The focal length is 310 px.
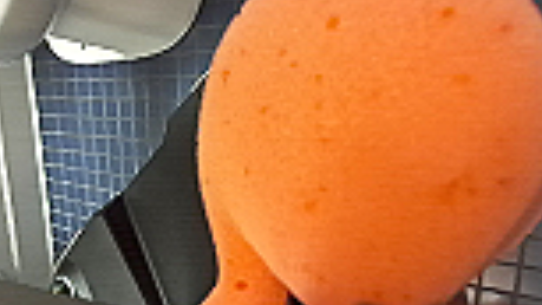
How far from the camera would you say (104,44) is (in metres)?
0.655

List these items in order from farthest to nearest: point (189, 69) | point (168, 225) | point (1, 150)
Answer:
point (1, 150) → point (189, 69) → point (168, 225)

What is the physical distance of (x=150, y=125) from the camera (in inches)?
30.76

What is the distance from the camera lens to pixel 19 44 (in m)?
0.424

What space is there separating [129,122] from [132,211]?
389 mm

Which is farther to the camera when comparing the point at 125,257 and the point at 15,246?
the point at 15,246

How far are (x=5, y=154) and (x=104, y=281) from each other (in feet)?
2.324

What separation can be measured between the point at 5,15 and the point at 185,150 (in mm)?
261

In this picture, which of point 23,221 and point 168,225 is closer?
point 168,225

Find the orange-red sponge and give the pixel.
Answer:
(370, 154)

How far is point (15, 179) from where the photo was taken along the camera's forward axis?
952 millimetres

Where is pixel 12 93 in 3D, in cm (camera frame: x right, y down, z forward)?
(-78.2, -17.7, 92.2)

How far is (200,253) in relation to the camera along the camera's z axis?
0.448m

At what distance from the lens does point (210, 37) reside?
2.167 feet

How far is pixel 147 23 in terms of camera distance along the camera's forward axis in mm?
627

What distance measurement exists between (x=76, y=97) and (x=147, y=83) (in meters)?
0.293

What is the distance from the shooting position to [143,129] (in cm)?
79.3

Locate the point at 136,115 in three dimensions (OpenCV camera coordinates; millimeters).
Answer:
(-349, -96, 798)
